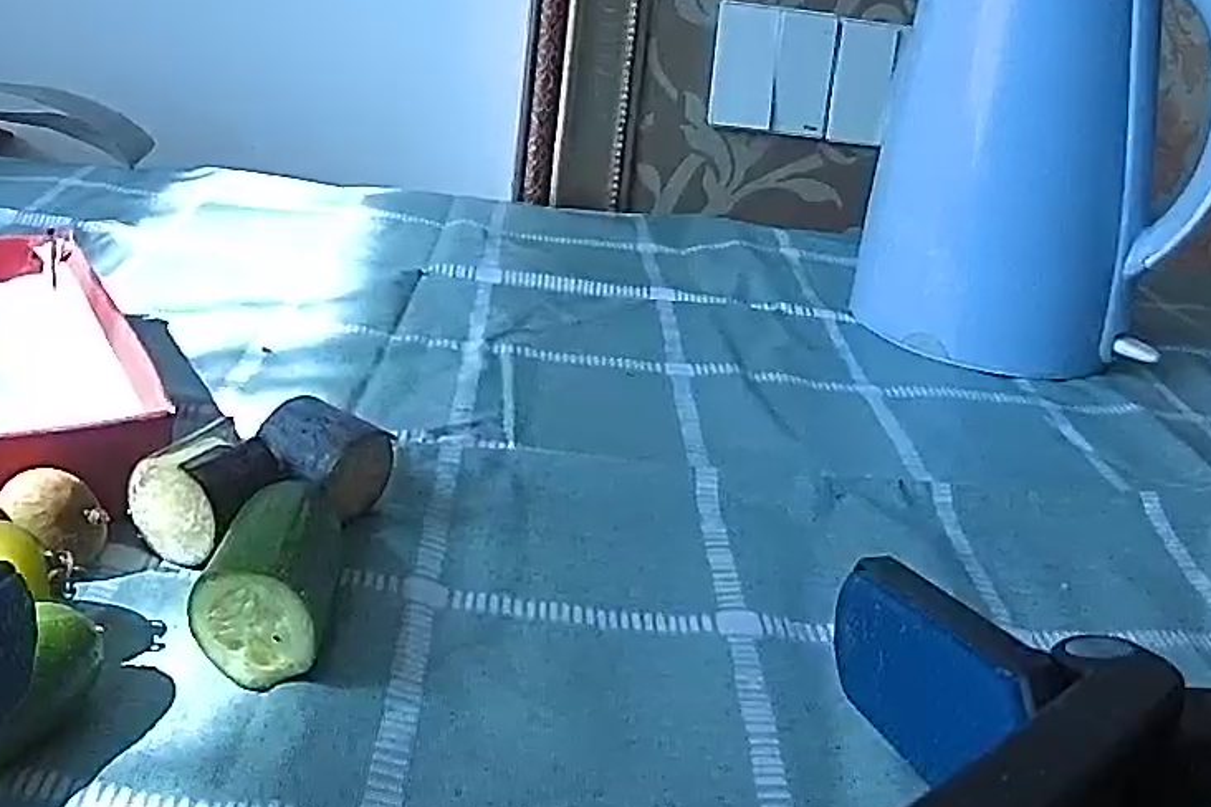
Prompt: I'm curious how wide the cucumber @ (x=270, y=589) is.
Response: Roughly 3.3 centimetres

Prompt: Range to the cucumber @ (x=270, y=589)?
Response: Roughly 29.0 centimetres

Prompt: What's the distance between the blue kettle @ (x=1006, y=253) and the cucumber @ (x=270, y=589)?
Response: Roughly 42.6 centimetres

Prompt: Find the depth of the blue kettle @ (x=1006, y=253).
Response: Roughly 56.1 centimetres

